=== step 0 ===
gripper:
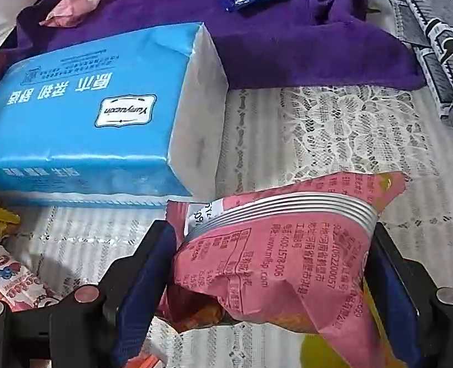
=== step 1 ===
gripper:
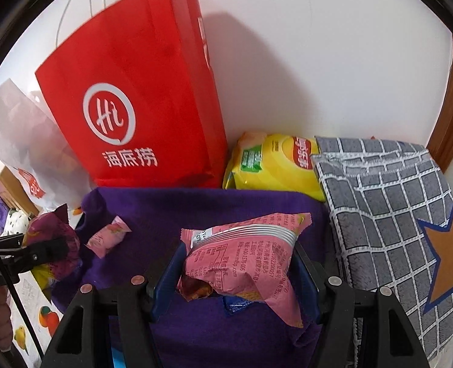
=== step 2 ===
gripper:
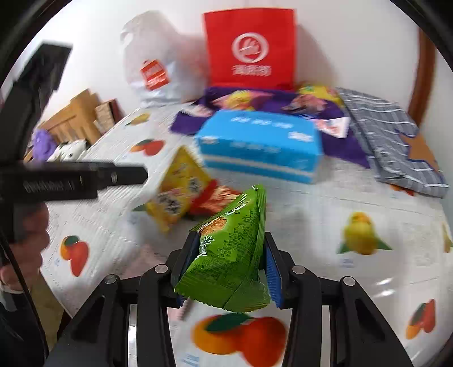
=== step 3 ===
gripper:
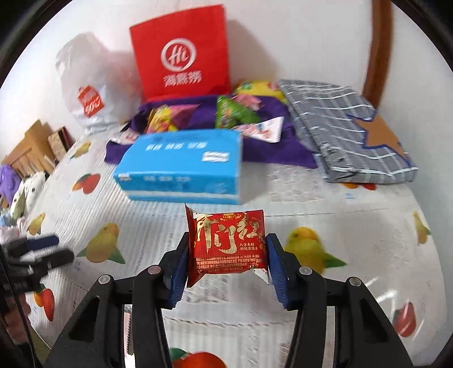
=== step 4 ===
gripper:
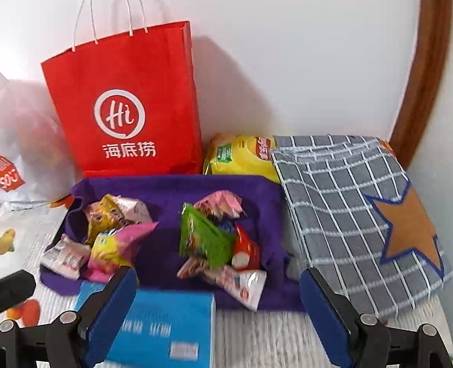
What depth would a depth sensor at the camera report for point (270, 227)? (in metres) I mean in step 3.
0.19 m.
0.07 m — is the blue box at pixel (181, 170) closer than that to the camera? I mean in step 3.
No.
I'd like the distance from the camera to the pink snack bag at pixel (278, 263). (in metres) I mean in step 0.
0.08 m.
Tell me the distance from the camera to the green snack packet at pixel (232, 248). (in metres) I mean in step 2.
0.08 m.
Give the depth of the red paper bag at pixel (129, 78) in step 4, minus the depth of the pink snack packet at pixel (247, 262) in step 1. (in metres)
0.21 m.
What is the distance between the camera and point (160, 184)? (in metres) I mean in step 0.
0.14 m.
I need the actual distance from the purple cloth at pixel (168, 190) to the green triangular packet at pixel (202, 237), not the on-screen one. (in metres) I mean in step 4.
0.15 m.
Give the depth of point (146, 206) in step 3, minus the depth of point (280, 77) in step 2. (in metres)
-0.14 m.
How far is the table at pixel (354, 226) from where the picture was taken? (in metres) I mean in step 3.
0.18 m.
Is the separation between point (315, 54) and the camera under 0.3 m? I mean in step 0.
Yes.
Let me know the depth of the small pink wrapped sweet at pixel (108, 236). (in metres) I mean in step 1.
0.21 m.
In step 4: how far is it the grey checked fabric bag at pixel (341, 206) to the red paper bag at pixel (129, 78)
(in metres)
0.37 m.
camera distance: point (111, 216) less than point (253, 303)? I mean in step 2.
No.
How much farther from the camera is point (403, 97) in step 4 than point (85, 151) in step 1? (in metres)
0.19 m.
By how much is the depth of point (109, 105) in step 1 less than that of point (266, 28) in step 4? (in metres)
0.18 m.
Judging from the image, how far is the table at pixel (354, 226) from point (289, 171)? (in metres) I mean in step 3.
0.12 m.
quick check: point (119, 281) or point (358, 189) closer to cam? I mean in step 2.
Point (119, 281).
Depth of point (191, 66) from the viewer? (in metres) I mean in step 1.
0.14 m.
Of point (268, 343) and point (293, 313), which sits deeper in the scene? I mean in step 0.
Point (268, 343).
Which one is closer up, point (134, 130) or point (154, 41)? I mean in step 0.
Point (134, 130).
